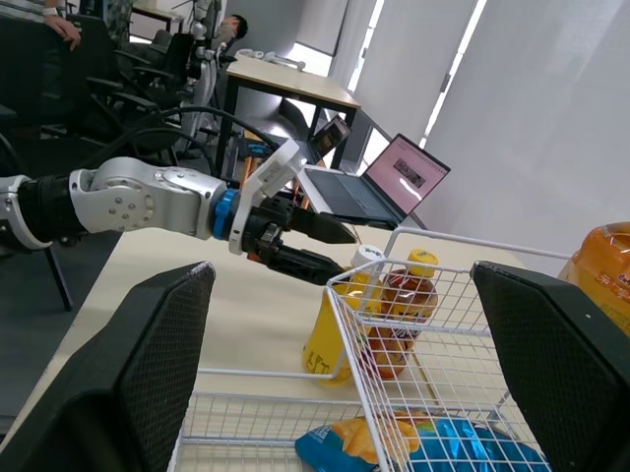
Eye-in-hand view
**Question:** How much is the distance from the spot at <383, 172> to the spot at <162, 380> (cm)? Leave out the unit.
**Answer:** 130.9

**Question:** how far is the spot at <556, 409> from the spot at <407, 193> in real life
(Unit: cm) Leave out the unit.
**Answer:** 115.5

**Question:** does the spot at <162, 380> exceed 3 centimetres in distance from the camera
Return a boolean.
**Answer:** true

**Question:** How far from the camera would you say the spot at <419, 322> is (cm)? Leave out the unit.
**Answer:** 40.5

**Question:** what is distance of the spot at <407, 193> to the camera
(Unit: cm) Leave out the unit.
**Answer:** 118.7

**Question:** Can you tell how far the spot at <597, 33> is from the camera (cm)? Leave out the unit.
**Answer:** 86.2

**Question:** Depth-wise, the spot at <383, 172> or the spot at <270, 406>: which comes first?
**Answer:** spot at <270, 406>

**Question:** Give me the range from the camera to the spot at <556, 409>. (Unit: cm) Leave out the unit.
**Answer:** 7.0

